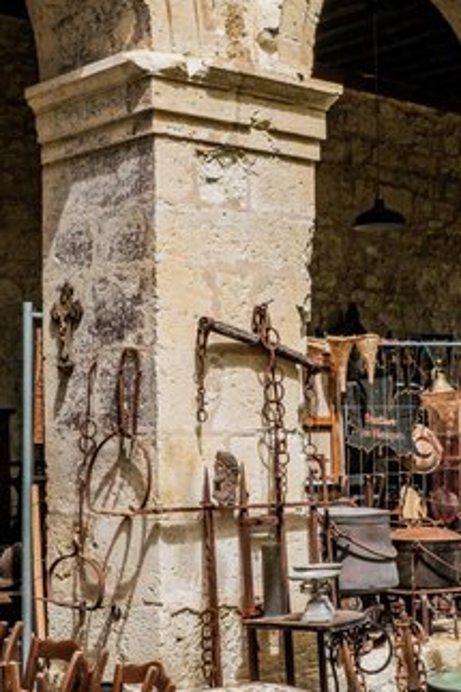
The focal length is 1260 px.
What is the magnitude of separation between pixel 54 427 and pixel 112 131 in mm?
1185

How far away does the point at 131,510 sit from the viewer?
459cm

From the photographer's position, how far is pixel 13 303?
8.88 metres

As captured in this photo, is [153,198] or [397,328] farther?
[397,328]

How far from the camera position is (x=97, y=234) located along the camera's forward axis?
491 centimetres

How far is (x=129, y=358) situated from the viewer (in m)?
4.68

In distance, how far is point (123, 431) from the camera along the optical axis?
467 centimetres

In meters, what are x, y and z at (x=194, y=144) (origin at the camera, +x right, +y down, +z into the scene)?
(-0.14, -0.75, 4.75)

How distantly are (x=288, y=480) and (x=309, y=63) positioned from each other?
5.59 ft

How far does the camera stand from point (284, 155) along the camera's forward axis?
5.01m

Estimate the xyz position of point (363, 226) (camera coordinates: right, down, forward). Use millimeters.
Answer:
(1074, -970, 10180)

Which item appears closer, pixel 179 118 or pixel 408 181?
pixel 179 118

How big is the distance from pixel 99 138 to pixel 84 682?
207cm

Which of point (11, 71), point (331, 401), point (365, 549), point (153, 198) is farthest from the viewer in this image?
point (11, 71)

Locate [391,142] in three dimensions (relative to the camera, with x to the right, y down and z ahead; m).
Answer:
(1.45, -1.83, 11.34)

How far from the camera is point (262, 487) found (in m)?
4.89

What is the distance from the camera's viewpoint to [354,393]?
8054mm

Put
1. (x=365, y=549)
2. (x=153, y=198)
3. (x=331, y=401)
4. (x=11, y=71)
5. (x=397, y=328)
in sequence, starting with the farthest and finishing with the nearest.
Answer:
(x=397, y=328) → (x=11, y=71) → (x=331, y=401) → (x=365, y=549) → (x=153, y=198)

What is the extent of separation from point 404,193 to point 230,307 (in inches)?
271

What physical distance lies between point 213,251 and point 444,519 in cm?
318

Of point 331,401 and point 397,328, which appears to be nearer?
point 331,401

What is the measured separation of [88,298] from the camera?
4933mm

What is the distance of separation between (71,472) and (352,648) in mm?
1365
